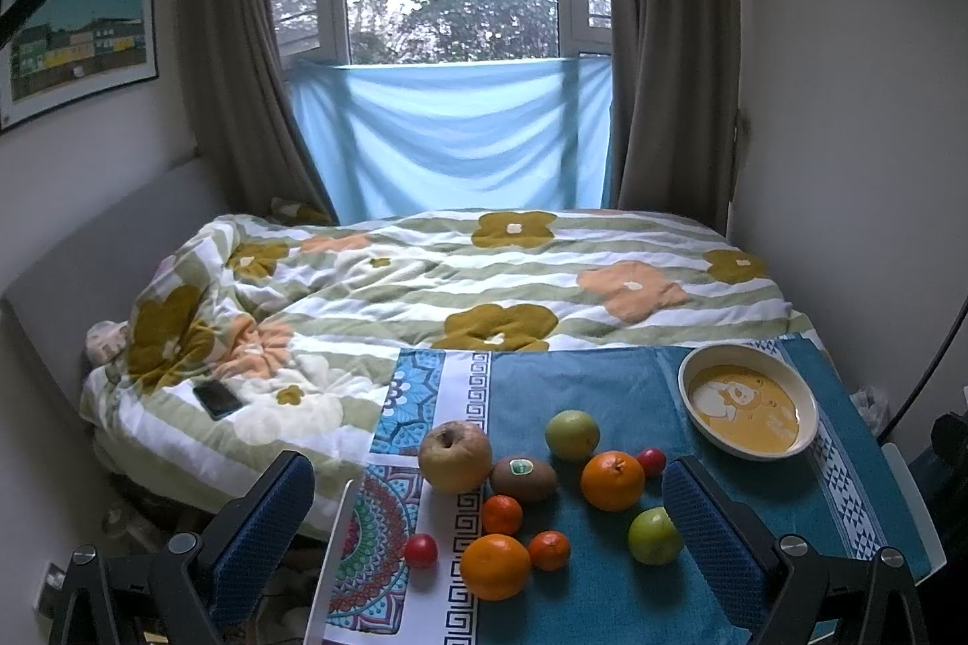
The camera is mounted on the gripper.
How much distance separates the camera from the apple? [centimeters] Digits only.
36.0
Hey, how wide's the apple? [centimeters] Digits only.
6.9
